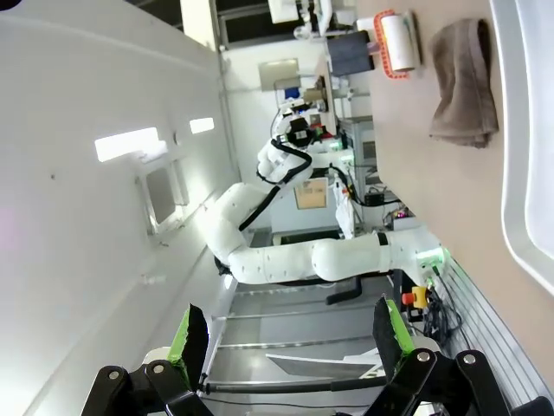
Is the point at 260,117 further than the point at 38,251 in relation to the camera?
Yes

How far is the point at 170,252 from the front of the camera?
317.9 cm

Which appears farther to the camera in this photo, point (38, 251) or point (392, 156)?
point (38, 251)

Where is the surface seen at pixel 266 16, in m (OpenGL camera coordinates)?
(-0.198, 3.499, -4.851)

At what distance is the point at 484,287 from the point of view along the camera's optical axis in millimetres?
385

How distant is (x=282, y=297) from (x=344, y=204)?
8.023 feet

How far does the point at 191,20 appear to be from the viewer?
4615mm

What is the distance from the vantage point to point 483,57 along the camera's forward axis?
0.295 meters

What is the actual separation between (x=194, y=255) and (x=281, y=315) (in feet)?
4.722

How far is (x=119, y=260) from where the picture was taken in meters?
2.318

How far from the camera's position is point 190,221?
147.27 inches

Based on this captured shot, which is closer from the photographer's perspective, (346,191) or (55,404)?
(55,404)

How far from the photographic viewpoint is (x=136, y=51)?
280.4cm

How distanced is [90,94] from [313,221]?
424.9 cm

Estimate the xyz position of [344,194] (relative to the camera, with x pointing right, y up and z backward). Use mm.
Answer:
(545, 165, -2549)

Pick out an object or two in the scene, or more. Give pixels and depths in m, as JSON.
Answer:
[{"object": "cloth", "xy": [464, 81], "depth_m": 0.324}]

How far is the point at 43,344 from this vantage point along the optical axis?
54.57 inches

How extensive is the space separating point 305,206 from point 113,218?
6.588 ft
